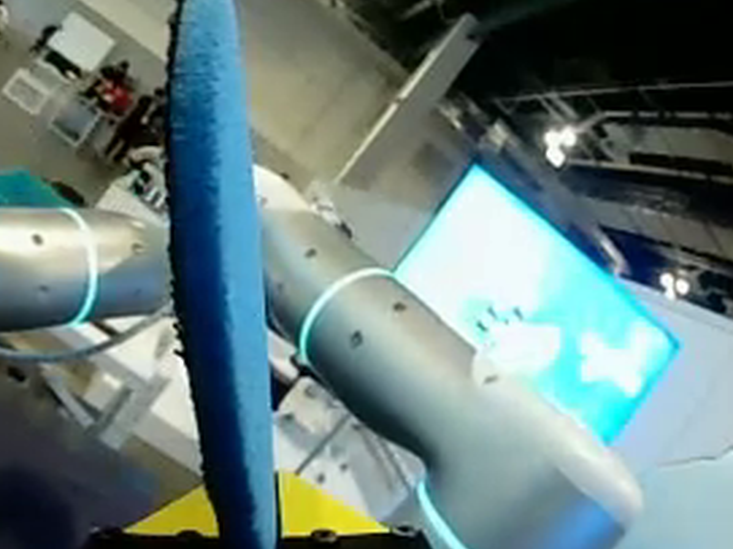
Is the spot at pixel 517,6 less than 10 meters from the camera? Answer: Yes.
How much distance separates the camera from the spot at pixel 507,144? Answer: 8.60 meters.
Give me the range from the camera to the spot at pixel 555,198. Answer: 8.66 meters.
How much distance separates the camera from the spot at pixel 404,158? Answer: 7.78 meters.
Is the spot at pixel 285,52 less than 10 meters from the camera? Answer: Yes.
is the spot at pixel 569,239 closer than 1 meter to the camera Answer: No.
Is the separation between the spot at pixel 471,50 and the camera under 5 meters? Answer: No.
